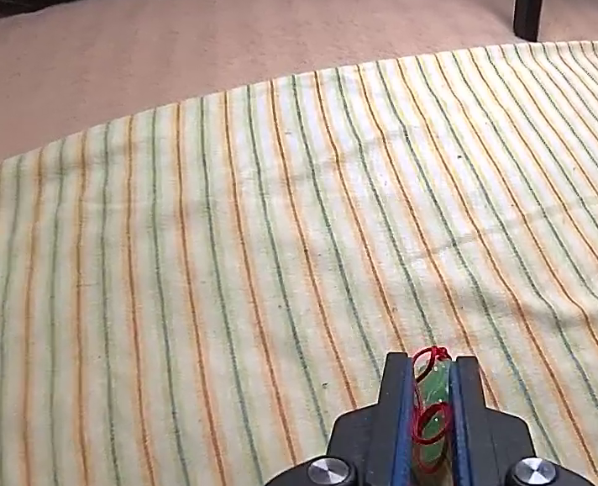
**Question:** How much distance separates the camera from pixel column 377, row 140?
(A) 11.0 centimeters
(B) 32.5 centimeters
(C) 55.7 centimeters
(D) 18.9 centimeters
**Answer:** D

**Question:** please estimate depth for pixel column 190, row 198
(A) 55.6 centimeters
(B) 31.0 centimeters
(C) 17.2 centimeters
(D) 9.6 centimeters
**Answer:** C

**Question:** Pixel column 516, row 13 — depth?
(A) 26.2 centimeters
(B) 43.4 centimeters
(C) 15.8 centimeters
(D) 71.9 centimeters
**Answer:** A

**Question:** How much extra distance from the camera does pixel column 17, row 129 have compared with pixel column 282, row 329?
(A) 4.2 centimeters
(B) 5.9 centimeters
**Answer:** B

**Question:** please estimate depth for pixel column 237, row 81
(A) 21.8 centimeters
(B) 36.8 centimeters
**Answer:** A

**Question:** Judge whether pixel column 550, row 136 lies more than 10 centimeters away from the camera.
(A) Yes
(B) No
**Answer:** A

